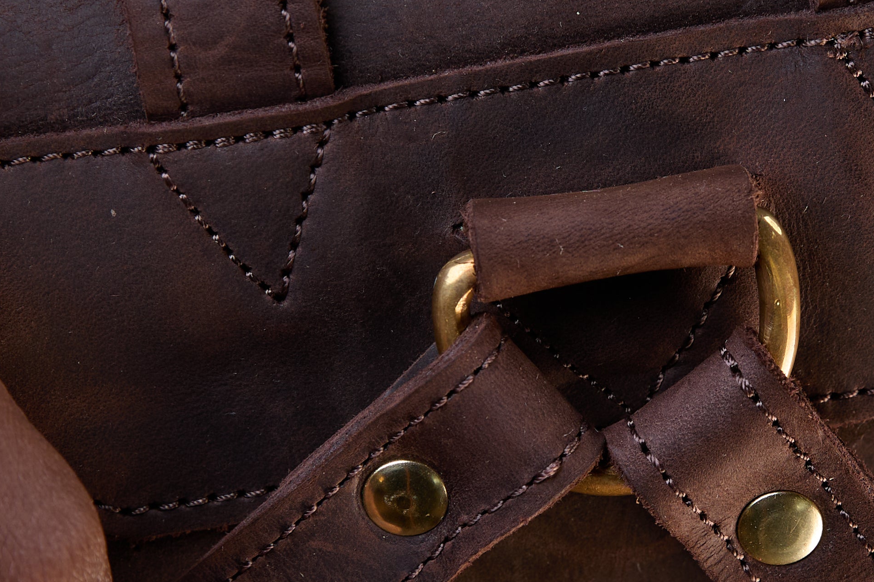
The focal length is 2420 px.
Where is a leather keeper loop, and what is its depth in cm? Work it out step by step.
Location: (613, 232)
Opposite edges: (473, 250), (753, 212)
Size in the image = √((753 - 473)² + (250 - 212)²) = 283 px
Real size ≈ 4.0 cm
Distance from the camera = focal length × real size / size in the image = 2420 × 4.0 / 283 = 34.2 cm
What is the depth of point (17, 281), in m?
0.34
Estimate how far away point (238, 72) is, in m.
0.35
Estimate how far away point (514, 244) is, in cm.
33.9
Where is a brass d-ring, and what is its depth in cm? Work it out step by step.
Location: (773, 320)
Opposite edges: (437, 344), (801, 304)
Size in the image = √((801 - 437)² + (344 - 304)²) = 366 px
Real size ≈ 5.4 cm
Distance from the camera = focal length × real size / size in the image = 2420 × 5.4 / 366 = 35.7 cm
